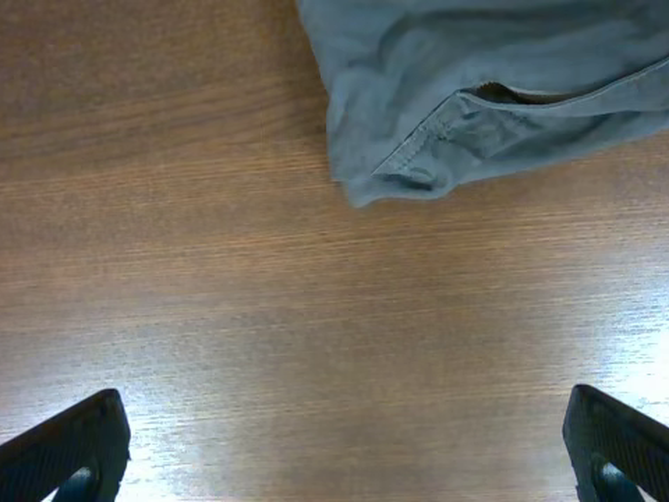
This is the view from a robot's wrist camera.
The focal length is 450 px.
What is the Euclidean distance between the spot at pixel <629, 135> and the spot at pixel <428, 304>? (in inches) 5.5 in
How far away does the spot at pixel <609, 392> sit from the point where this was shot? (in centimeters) 26.4 cm
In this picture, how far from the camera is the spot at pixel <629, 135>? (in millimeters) 227 mm
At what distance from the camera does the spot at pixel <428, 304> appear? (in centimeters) 26.8 cm
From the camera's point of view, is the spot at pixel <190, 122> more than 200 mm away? Yes
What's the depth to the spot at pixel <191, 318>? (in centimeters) 28.5 cm
